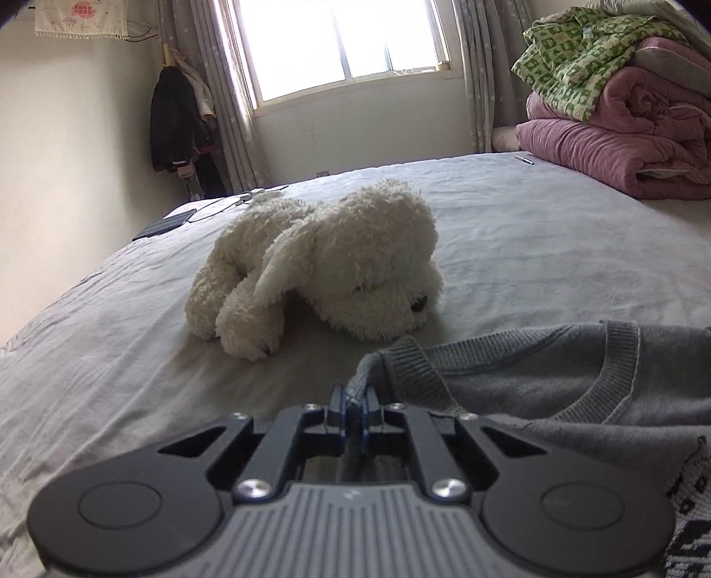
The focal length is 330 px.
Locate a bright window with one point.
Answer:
(342, 40)

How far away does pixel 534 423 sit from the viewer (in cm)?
14.2

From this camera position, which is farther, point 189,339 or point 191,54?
point 191,54

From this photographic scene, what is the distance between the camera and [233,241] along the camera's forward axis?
34.8 cm

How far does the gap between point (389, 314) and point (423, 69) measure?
218.7cm

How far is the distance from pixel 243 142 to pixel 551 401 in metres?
2.219

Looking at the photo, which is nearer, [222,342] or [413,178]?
[222,342]

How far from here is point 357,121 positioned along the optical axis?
1871mm

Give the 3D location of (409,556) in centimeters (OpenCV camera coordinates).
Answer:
(0.9, 3.9, 4.2)

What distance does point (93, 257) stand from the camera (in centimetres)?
134.5

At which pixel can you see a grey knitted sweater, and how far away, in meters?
(555, 391), 0.167 meters

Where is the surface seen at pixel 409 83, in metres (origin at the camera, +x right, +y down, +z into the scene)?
(0.368, -1.446, 1.701)

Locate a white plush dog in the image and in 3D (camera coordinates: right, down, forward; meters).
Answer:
(320, 266), at (-0.022, -0.035, 0.240)

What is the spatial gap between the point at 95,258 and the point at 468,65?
2.355 metres

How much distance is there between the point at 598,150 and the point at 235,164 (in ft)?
6.719

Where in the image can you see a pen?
(525, 159)

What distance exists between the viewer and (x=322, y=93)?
179.9 cm

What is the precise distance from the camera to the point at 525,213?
0.462m

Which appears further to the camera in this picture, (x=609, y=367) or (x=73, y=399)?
(x=73, y=399)

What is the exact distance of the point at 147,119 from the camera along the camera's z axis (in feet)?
5.313

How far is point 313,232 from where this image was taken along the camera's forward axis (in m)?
0.240
